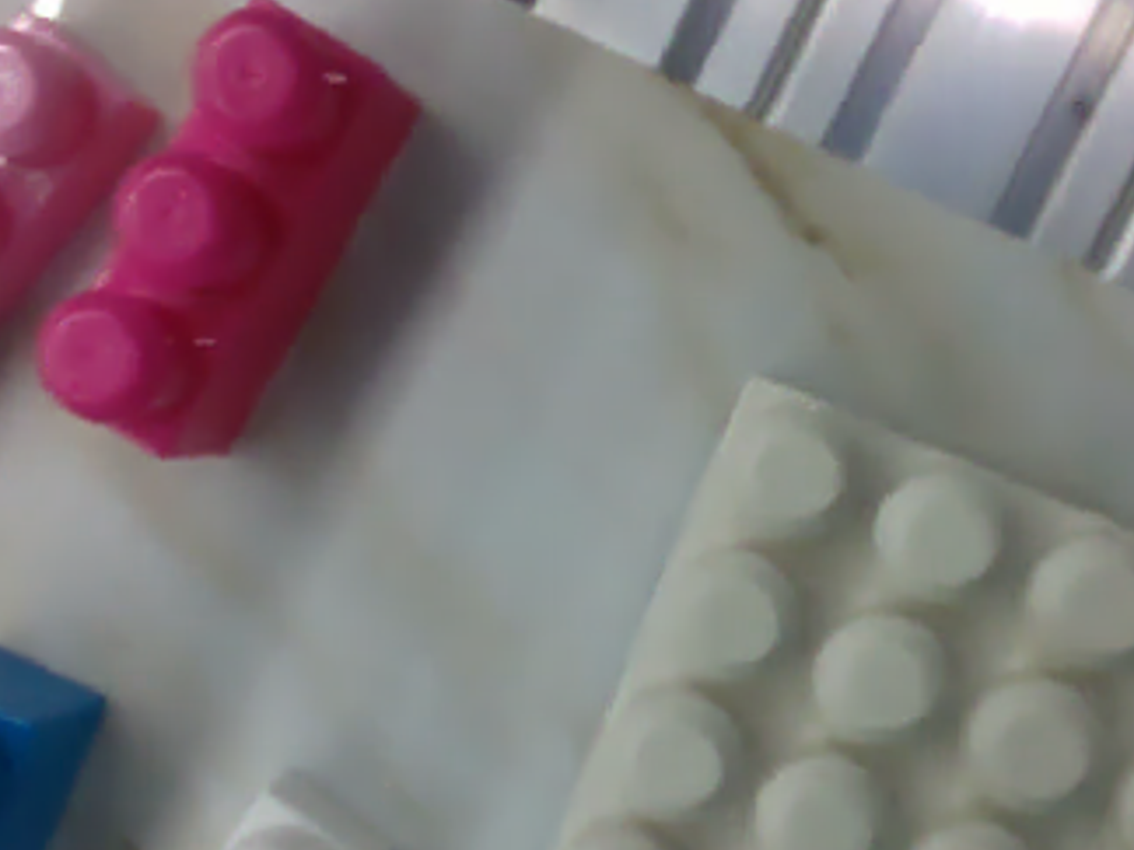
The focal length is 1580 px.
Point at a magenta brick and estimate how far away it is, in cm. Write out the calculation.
Position in the image: (169, 344)
Opposite edges: (116, 427), (331, 39)
Size in pixels = √((331 − 116)² + (427 − 39)²) = 444 px
Real size ≈ 8.8 cm
Depth = focal length × real size ÷ size in pixels = 1580 × 8.8 ÷ 444 = 31.3 cm
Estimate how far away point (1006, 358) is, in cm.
34.6
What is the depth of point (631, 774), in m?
0.320
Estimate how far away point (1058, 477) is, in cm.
34.5
